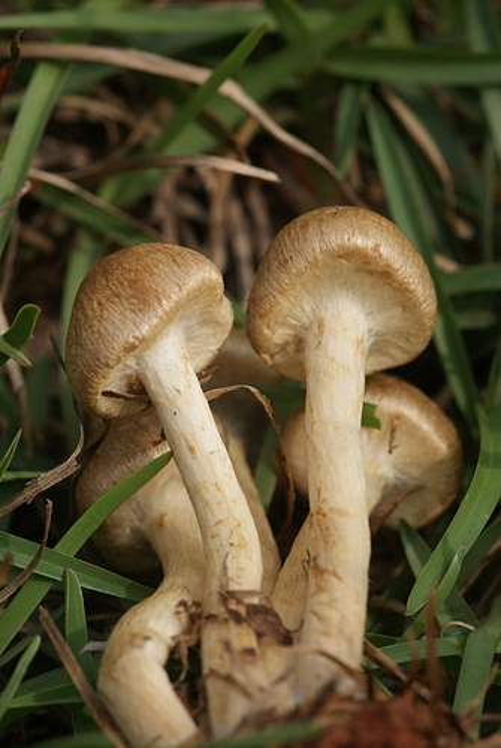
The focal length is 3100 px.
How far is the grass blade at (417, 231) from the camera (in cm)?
70.0
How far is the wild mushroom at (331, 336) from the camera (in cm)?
65.0
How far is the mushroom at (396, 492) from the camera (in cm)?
67.5
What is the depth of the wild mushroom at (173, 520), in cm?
65.0
